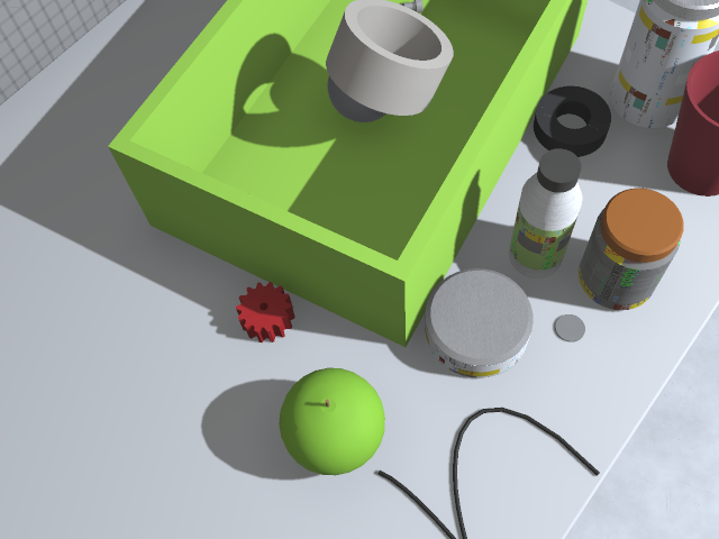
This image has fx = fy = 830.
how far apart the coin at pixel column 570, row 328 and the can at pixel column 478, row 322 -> approximately 85mm
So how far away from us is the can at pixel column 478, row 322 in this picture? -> approximately 652mm
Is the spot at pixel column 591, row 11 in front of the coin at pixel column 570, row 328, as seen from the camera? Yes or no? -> no
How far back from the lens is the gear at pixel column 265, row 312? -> approximately 679mm
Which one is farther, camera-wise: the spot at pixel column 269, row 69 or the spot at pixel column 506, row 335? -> the spot at pixel column 269, row 69
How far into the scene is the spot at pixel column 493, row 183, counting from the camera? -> approximately 739mm
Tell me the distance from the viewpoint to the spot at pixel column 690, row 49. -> approximately 674mm
